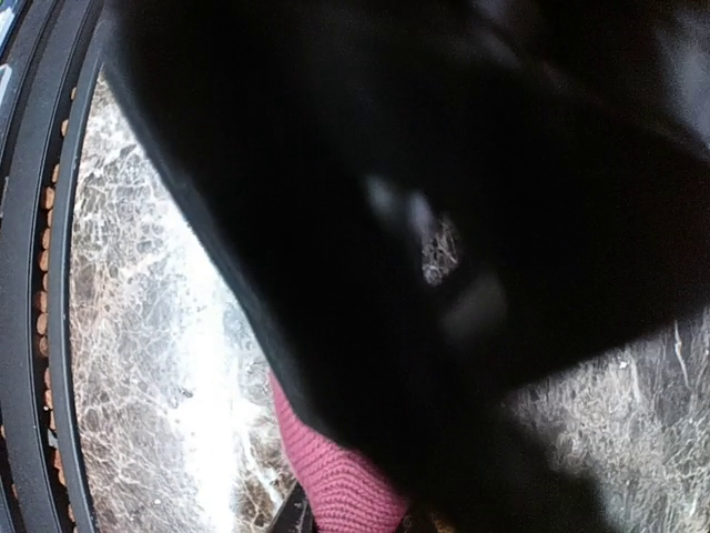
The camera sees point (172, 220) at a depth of 8.3cm.
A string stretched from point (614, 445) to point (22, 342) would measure 19.8cm.
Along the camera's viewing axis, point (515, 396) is 9.7cm out.
